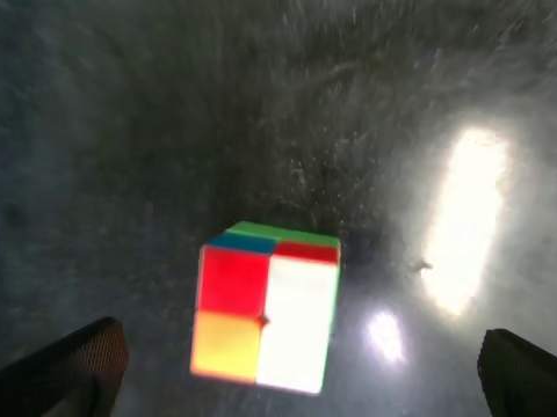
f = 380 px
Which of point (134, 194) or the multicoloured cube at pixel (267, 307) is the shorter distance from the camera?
the multicoloured cube at pixel (267, 307)
